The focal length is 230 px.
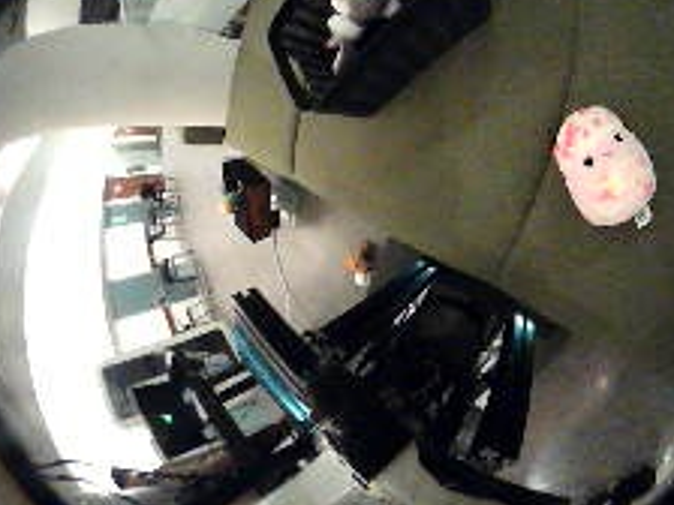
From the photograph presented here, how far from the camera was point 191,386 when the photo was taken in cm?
101.7

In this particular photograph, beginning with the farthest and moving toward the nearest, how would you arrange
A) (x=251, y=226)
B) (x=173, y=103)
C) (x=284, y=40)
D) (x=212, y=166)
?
(x=212, y=166) → (x=251, y=226) → (x=173, y=103) → (x=284, y=40)

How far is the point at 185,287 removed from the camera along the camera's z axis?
4.446m

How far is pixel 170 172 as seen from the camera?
5.344 m

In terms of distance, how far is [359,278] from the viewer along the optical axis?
1.040 m

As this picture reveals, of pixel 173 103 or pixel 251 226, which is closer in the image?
pixel 173 103

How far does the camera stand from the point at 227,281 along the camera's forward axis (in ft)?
9.518

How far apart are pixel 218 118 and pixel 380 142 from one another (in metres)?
1.085

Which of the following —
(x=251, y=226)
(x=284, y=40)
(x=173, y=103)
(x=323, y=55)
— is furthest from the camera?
(x=251, y=226)

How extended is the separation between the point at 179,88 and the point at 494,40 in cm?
120.8

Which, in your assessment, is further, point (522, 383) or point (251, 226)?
point (251, 226)

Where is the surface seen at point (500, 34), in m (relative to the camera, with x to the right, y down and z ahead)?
(0.239, -0.316, 0.180)

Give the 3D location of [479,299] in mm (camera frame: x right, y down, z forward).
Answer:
(314, 115, 450)

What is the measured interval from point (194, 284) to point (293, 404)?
527.9cm

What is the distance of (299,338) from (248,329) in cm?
9.3

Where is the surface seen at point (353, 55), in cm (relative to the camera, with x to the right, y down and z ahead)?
(2.4, -40.1, 35.7)

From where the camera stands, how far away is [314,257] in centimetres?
138.1

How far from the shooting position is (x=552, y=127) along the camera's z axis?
0.193 metres

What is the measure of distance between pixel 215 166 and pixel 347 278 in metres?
2.271

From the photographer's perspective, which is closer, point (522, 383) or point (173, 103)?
point (522, 383)

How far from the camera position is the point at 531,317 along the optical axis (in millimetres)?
355

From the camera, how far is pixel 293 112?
0.545m

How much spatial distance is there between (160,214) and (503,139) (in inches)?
253.39
